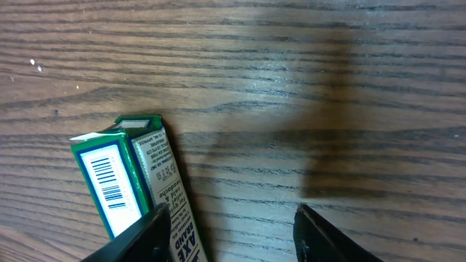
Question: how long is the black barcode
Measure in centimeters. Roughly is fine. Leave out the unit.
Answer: 2

